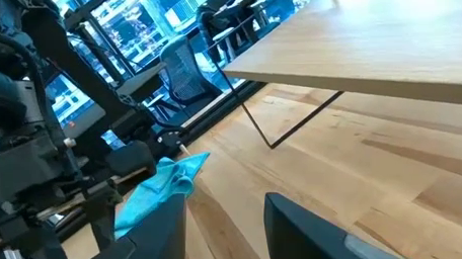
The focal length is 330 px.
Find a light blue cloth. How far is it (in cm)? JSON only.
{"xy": [172, 180], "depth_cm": 61.6}
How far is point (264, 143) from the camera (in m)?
0.55
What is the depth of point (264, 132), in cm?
58.4
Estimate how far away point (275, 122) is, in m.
0.58
